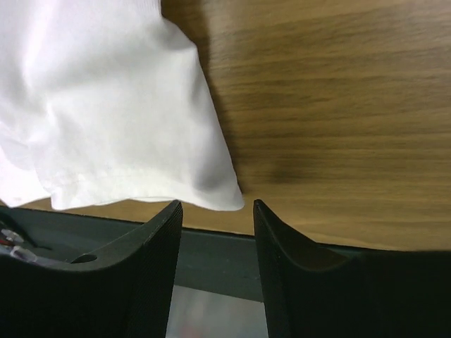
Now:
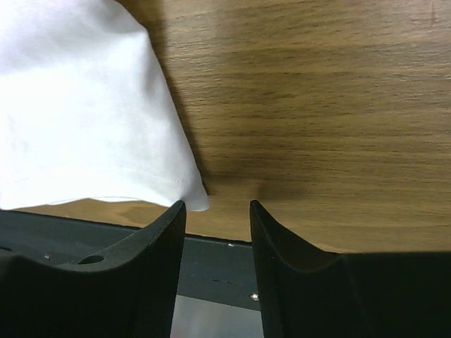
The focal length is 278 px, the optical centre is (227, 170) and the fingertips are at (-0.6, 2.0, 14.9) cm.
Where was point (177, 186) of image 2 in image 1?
[214, 186]
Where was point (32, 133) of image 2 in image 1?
[82, 141]
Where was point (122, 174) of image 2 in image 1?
[162, 176]
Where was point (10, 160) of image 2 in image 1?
[62, 165]
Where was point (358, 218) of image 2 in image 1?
[390, 213]
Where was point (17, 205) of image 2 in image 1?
[69, 206]
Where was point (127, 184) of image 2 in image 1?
[166, 185]
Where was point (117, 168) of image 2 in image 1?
[158, 171]
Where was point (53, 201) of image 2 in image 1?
[99, 201]
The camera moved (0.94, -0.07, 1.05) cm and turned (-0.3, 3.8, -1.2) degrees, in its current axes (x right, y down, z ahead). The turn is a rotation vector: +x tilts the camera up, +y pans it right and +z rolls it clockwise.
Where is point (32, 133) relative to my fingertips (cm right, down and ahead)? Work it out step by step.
In image 1: (82, 141)
Lens distortion: small, but there's too little parallax to triangulate reliably
Depth by eye ≈ 14.8 cm
Right of the camera ≈ -10.6 cm
Down from the camera ≈ -2.0 cm
From the fingertips = (right, down, depth) - fingertips = (-10.6, -2.0, 14.8) - (-0.6, 2.0, 14.9) = (-10.0, -4.0, -0.1) cm
Between the fingers? no
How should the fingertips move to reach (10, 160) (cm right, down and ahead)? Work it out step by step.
In image 1: (62, 165)
Lens distortion: small, but there's too little parallax to triangulate reliably
Depth by eye ≈ 15.6 cm
Right of the camera ≈ -12.4 cm
Down from the camera ≈ -0.6 cm
From the fingertips = (right, down, depth) - fingertips = (-12.4, -0.6, 15.6) - (-0.6, 2.0, 14.9) = (-11.8, -2.6, 0.7) cm
Between the fingers? no
